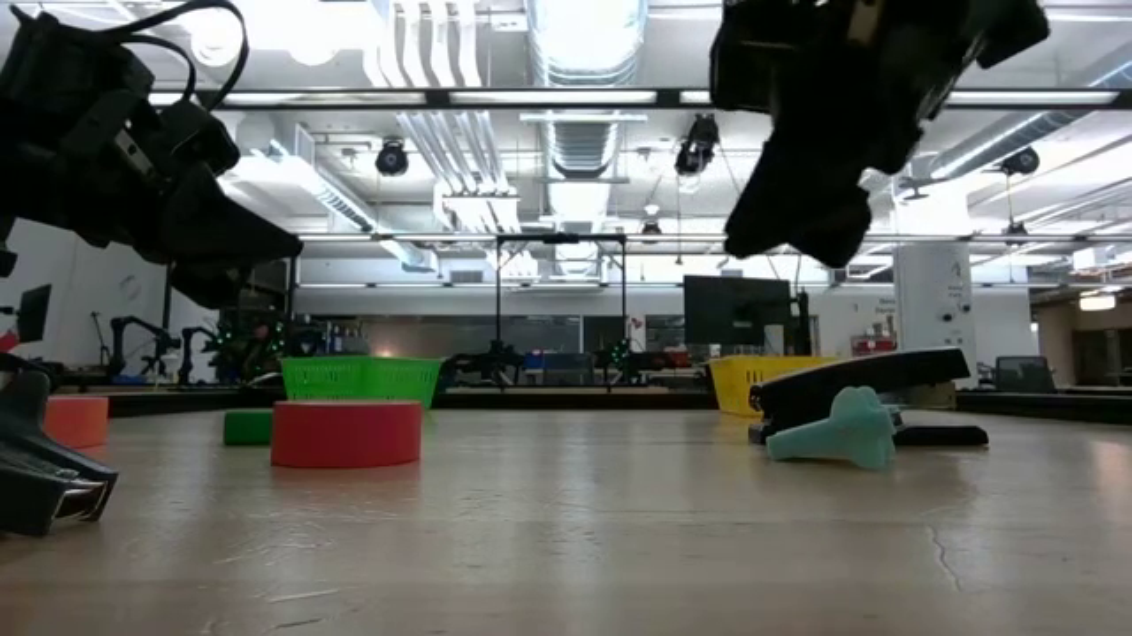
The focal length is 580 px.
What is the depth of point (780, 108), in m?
0.253
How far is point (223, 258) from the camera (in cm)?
39.8
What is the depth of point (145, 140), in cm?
39.0
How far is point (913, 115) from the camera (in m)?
0.257
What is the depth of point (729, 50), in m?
0.296
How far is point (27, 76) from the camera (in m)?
0.381
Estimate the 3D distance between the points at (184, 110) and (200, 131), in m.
0.017
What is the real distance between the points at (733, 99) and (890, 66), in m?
0.096
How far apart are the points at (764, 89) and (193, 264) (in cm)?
38.2
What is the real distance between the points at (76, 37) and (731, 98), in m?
0.431
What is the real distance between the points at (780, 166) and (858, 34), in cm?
5.7
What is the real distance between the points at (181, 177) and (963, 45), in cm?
44.2
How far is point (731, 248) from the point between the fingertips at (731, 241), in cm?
0.6
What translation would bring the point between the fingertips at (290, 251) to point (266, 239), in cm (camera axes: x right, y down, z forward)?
-1.2, -0.7, -0.9
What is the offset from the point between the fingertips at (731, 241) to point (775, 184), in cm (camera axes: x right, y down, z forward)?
1.6, -2.3, -1.0
